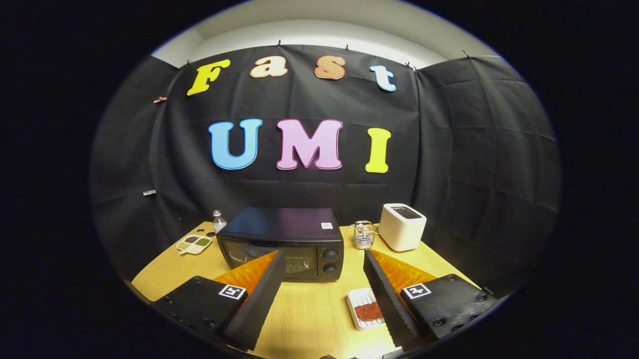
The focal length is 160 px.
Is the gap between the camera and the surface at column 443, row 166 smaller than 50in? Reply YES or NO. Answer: YES
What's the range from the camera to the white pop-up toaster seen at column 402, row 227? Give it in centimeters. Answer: 52.6cm
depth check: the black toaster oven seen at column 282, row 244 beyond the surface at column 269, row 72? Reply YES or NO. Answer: NO
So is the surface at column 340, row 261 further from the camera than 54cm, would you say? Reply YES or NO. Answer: NO
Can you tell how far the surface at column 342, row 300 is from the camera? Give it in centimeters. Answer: 32.8cm
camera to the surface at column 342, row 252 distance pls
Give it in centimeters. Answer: 37.7cm
